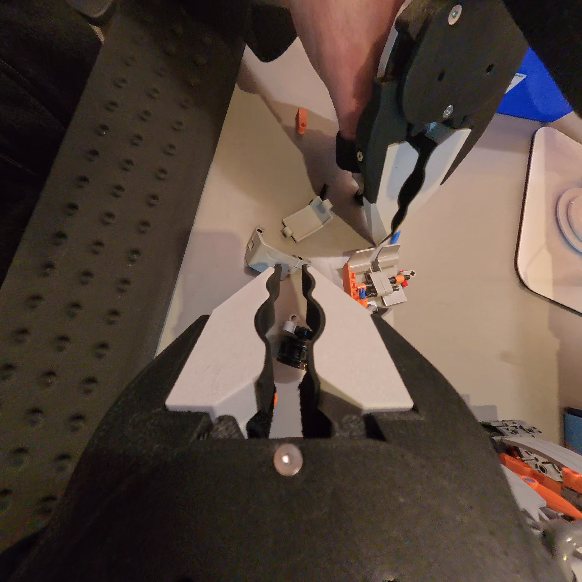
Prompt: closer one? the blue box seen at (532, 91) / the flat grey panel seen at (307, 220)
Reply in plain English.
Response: Measured from the camera, the closer of the blue box seen at (532, 91) and the flat grey panel seen at (307, 220) is the flat grey panel.

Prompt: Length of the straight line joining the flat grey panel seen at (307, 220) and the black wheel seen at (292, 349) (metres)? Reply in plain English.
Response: In the real scene, the flat grey panel seen at (307, 220) and the black wheel seen at (292, 349) are separated by 0.117 metres, point to point.

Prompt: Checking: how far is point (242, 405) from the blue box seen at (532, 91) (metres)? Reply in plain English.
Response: Measured point to point, point (242, 405) and the blue box seen at (532, 91) are 0.426 metres apart.

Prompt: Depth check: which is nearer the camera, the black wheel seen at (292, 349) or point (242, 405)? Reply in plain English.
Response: When the black wheel seen at (292, 349) and point (242, 405) are compared by distance to the camera, the closer is point (242, 405).

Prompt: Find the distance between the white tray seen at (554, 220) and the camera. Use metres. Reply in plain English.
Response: The white tray seen at (554, 220) has a depth from the camera of 0.292 metres.

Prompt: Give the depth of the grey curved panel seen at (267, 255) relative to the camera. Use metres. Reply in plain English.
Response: The grey curved panel seen at (267, 255) sits 0.194 metres from the camera.

